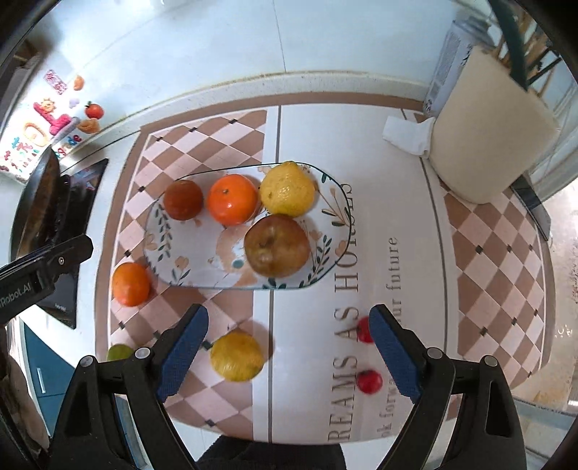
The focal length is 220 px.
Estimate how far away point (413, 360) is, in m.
0.07
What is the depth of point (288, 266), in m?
0.21
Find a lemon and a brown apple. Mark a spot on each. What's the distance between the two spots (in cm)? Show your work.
Lemon: pixel (288, 191), depth ~ 22.2 cm
Brown apple: pixel (275, 243), depth ~ 20.7 cm
Offset across the image ~ 5.4 cm
Depth offset = 22.2 - 20.7 = 1.5 cm
Distance = sqrt(offset across the image**2 + depth offset**2) = sqrt(5.4**2 + 1.5**2) = 5.6 cm
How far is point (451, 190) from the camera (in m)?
0.27
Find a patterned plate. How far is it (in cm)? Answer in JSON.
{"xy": [195, 252], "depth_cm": 27.5}
